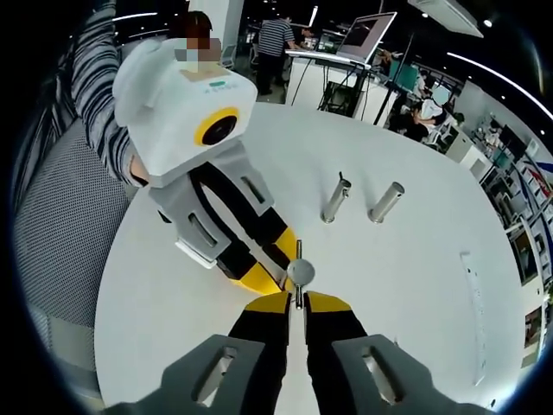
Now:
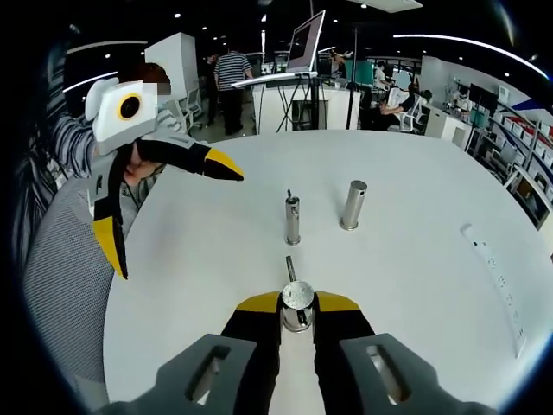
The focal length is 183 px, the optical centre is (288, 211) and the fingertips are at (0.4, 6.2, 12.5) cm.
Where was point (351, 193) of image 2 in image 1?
[389, 192]
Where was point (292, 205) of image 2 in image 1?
[344, 187]
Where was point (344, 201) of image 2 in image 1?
[378, 195]
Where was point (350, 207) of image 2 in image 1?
[383, 203]
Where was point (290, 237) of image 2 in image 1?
[326, 214]
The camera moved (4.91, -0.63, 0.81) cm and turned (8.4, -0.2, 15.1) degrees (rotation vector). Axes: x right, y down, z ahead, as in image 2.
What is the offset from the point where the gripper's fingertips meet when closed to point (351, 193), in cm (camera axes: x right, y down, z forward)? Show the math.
In image 1: (389, 192)
Lens distortion: too large to triangulate
Estimated depth: about 19.7 cm
Right of the camera: about 7.1 cm
Down from the camera: about -2.0 cm
Offset = (right, down, depth) - fingertips = (7.1, -2.0, 19.7) - (0.4, 6.2, 12.5) = (6.7, -8.2, 7.2) cm
Between the fingers? no
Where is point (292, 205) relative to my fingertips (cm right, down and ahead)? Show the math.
In image 1: (344, 187)
Lens distortion: small
With the camera's turn undone = (344, 187) rotated by (-8.4, 0.2, -15.1) degrees = (339, 200)
Disparity in x = 339 - 292 = 47 px
Pixels from centre = 339 - 288 = 51 px
Depth = (focal length * move right - pixels from centre * move ahead) / disparity = (183 * 4.91 - 51 * 0.81) / 47 = (898.53 - 41.31) / 47 = 857.22 / 47 = 18.2 cm
Right of the camera = (x - centre x) * depth / focal length = (292 - 288) * 18.2 / 183 = 0.4 cm
Down from the camera = (y - centre y) * depth / focal length = (205 - 211) * 18.2 / 183 = -0.6 cm
Offset = (right, down, depth) - fingertips = (0.4, -0.6, 18.2) - (0.4, 6.2, 12.5) = (0.0, -6.8, 5.7) cm
Between the fingers? no
